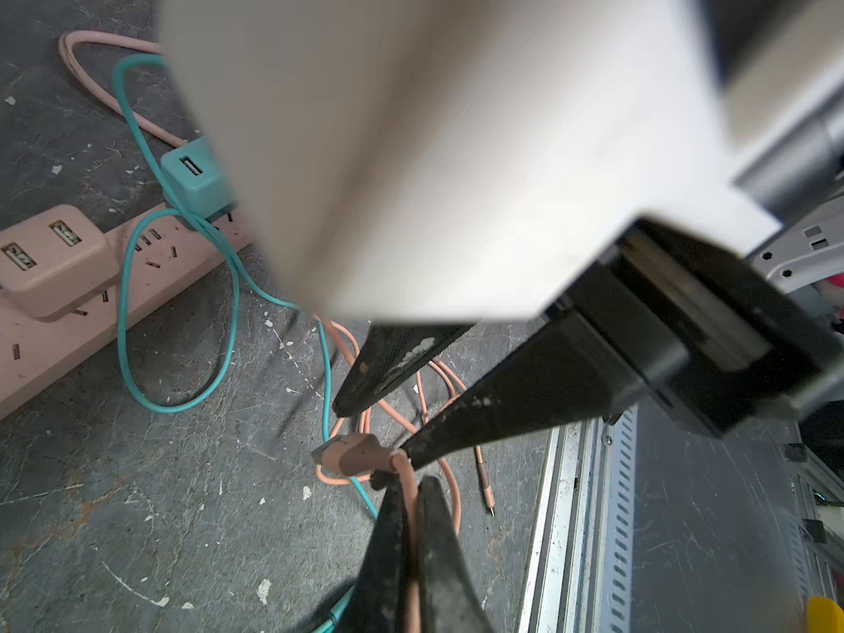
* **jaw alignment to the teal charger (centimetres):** 12 left and 5 up
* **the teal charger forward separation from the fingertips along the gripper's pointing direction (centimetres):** 15
